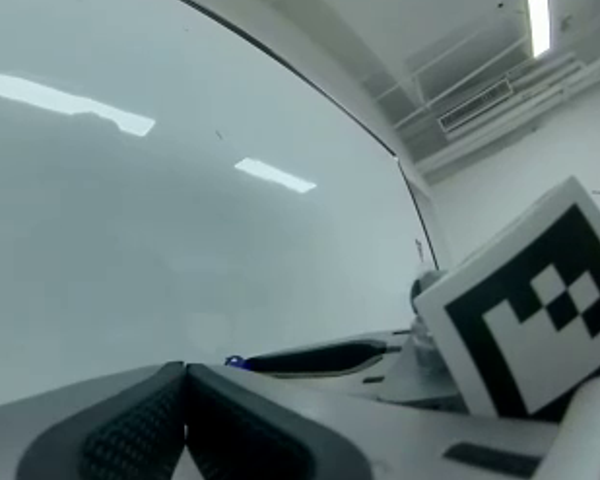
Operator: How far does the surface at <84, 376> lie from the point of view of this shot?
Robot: 0.115 meters
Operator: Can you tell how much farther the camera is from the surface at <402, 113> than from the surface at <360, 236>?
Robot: 3.197 meters
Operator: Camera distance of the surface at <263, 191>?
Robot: 0.297 meters
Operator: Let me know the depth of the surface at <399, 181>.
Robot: 0.862 meters
